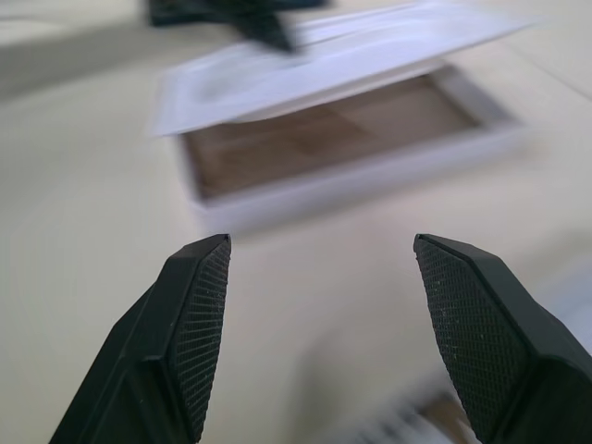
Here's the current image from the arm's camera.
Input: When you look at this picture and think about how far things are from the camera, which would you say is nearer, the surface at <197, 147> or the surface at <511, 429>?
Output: surface at <511, 429>
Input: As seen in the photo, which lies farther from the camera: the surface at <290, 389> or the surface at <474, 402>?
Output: surface at <290, 389>
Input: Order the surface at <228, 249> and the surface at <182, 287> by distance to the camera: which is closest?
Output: surface at <182, 287>
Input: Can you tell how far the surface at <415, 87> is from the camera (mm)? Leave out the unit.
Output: 243
